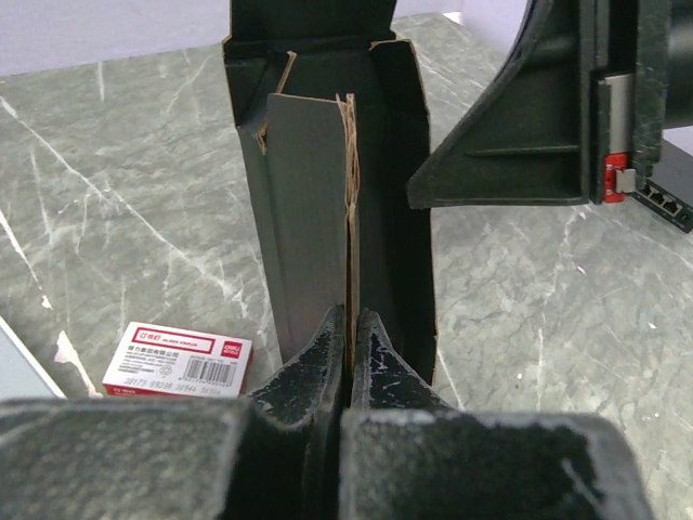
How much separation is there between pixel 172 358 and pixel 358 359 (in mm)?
187

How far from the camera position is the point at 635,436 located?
28.2cm

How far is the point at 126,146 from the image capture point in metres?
0.385

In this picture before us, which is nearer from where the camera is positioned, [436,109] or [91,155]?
[91,155]

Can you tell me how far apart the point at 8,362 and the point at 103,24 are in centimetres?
34.0

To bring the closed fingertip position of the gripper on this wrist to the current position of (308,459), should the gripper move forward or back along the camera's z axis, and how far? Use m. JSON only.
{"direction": "back", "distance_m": 0.102}

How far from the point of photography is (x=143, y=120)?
0.410 meters

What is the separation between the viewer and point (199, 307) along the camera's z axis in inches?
11.77

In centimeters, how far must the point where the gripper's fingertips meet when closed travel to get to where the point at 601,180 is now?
11.3

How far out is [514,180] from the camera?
0.205 metres

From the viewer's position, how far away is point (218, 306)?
0.990ft

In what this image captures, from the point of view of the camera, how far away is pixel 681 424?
0.293 m

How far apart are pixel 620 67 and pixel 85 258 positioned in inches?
12.32

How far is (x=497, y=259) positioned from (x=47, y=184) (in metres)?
0.339

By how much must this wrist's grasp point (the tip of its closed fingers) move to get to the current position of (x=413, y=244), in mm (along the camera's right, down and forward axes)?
(29, -26, 81)

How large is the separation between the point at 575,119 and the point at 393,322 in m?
0.130

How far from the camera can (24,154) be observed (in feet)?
1.189

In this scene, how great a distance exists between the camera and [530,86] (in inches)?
7.35

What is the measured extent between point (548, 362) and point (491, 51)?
482mm

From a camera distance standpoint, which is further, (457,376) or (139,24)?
(139,24)

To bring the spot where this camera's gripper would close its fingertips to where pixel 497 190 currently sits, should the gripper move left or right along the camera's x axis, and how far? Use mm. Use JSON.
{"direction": "right", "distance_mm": 64}

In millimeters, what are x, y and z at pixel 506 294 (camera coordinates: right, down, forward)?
(121, 26, 345)

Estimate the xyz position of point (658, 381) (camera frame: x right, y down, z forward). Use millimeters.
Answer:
(221, 86, 312)

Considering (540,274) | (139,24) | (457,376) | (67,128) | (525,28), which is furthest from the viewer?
(139,24)

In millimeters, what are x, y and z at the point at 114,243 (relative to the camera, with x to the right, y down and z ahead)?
(-154, -11, 321)

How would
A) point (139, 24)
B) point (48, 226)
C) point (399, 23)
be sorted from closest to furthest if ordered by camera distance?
point (48, 226) < point (139, 24) < point (399, 23)

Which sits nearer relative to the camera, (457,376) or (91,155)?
(457,376)
